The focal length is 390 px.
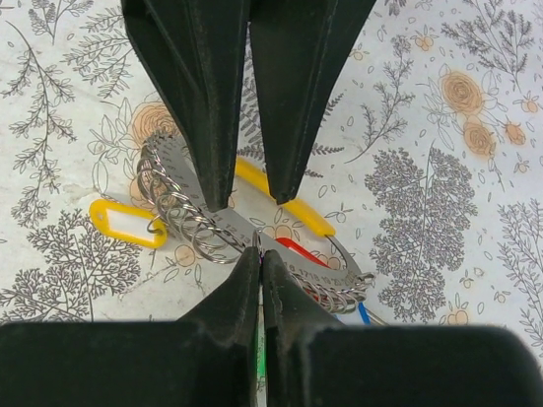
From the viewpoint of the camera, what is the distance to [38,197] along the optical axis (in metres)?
0.206

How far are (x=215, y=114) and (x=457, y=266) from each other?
0.220 m

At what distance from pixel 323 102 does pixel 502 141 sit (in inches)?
9.80

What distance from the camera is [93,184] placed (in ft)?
0.707

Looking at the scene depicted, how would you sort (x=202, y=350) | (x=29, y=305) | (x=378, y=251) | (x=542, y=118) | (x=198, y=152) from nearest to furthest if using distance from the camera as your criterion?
(x=202, y=350) → (x=198, y=152) → (x=29, y=305) → (x=378, y=251) → (x=542, y=118)

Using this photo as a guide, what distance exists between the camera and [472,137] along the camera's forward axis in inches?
11.91

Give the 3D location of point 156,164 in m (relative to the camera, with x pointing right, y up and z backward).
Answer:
(-0.053, 0.018, -0.176)

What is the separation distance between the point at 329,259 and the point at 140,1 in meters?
0.172

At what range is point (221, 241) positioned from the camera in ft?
0.539

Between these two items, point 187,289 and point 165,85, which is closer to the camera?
point 165,85

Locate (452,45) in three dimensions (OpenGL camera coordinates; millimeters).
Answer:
(152, 132, -327)

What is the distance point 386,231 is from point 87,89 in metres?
0.209

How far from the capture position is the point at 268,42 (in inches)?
5.59

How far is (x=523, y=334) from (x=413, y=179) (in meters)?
0.129

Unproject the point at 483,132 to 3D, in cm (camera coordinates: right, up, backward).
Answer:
(16.8, 5.6, -30.7)

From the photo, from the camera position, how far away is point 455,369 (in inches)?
1.26

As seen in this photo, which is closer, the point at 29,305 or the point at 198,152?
the point at 198,152

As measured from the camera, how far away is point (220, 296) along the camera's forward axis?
96 mm

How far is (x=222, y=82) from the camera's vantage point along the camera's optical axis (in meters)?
0.108

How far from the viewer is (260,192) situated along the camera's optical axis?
24.1cm

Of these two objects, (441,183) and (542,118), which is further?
(542,118)

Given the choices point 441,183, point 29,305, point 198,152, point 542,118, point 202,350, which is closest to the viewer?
point 202,350

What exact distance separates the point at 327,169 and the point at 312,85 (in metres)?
0.141
